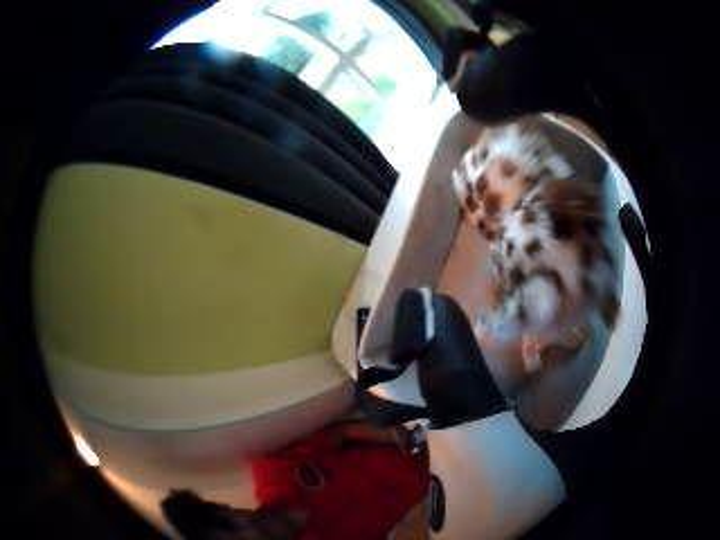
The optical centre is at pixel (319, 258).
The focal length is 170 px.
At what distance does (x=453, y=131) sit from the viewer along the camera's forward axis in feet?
0.60

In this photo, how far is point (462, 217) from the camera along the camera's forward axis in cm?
26.4

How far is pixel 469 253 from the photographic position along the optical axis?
0.25 metres

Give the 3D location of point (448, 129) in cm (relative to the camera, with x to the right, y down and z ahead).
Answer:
(19.0, -19.1, 17.8)

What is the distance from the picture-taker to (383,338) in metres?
0.23

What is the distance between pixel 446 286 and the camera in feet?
0.89

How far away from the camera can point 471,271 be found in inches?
9.54

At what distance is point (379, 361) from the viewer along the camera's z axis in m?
0.22

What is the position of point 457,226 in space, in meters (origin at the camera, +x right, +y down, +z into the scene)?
(0.256, -0.060, 0.267)

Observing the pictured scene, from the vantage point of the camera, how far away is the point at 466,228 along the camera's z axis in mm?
257

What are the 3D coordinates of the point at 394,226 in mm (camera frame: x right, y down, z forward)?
(102, -44, 224)

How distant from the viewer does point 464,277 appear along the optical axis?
0.819 ft
